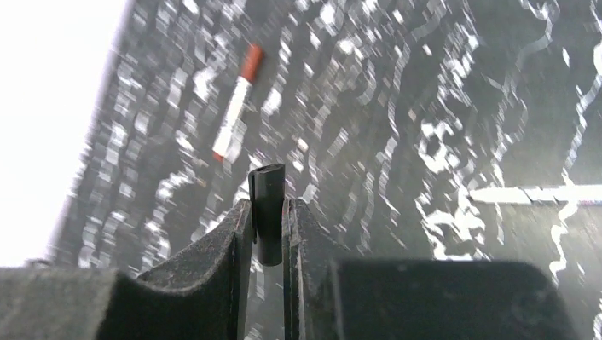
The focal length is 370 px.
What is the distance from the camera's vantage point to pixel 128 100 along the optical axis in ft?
1.88

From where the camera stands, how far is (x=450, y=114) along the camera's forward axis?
1.019 feet

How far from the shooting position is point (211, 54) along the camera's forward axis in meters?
0.49

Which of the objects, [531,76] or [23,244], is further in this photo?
[23,244]

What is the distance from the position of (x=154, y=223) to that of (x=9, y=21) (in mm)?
381

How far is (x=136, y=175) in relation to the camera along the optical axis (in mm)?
525

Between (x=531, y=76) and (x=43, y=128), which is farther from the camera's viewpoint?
(x=43, y=128)

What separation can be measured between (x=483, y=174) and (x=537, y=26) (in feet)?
0.40

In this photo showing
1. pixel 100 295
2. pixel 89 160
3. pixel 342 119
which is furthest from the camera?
pixel 89 160

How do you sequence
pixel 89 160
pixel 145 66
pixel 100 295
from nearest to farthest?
pixel 100 295 < pixel 145 66 < pixel 89 160

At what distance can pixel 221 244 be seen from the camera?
3.70 inches

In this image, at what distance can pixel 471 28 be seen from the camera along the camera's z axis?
0.31 m

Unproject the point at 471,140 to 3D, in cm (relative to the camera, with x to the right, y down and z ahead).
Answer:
(13.6, -2.4, 29.9)

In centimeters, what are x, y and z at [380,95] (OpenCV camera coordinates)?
(7.4, -7.0, 34.7)

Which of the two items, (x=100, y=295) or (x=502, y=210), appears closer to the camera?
(x=100, y=295)

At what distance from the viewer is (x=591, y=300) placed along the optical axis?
0.24m

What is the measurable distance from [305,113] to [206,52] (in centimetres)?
19.6

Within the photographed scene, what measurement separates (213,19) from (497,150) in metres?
0.39

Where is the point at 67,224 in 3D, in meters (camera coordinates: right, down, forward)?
(-0.390, 0.091, 0.603)

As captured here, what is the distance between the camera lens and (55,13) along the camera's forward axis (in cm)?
57.2

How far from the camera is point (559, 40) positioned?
0.28 meters

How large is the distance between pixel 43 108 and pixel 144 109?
196 mm

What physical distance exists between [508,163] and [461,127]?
4.5 cm
